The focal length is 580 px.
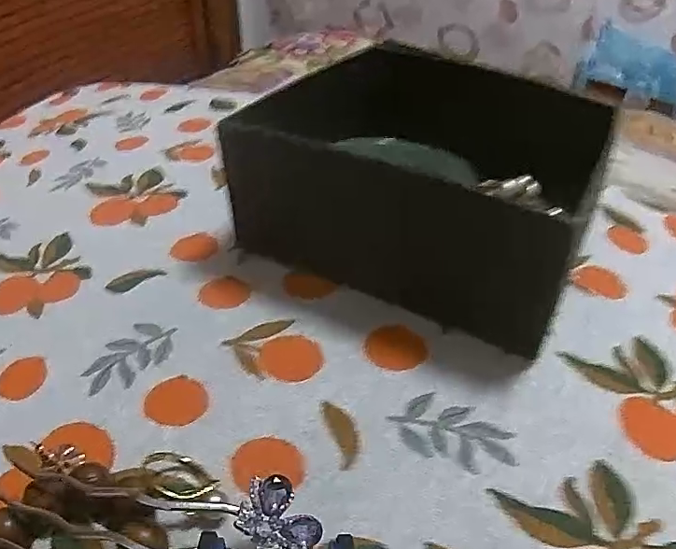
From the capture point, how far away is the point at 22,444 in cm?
15.8

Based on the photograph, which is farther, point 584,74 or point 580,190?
point 584,74

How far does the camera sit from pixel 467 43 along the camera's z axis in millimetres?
1969

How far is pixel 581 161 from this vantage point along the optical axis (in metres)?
0.25

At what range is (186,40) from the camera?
1269 mm

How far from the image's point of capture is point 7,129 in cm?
38.4

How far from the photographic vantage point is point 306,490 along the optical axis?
0.486ft

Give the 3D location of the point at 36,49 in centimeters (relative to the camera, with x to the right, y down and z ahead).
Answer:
(-51.9, -44.2, 89.4)

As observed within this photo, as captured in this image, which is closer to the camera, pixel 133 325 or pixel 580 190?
pixel 133 325

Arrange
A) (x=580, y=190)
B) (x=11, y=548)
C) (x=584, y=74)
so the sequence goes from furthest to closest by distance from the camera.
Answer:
(x=584, y=74) → (x=580, y=190) → (x=11, y=548)

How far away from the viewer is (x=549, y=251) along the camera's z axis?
0.16 metres

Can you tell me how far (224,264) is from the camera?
0.751ft

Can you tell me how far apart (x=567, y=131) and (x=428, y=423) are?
163 mm

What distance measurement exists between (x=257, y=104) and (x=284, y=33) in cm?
225.5

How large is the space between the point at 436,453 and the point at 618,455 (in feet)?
0.20

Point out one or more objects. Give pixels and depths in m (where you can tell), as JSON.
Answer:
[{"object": "gold ring", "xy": [177, 478]}, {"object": "black box", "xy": [401, 249], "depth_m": 0.191}]

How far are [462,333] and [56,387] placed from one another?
0.14 metres

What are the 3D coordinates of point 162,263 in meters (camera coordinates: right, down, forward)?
(-0.071, -0.006, 0.231)
